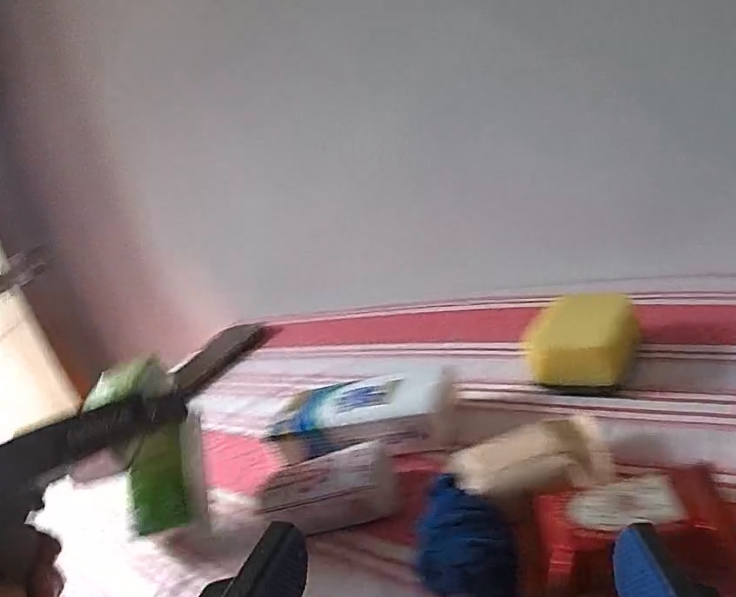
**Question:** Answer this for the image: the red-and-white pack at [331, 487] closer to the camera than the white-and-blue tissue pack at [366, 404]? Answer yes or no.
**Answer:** Yes

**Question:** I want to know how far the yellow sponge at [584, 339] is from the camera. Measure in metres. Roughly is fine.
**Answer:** 0.29

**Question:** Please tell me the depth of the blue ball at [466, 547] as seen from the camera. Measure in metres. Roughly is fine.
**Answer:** 0.18

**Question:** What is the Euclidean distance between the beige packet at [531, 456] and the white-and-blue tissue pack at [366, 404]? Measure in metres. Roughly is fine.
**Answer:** 0.11

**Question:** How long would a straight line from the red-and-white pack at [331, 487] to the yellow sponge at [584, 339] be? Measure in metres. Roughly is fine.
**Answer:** 0.16

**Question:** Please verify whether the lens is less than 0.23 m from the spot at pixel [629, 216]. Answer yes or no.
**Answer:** No

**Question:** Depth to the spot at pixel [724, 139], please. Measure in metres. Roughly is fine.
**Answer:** 0.30

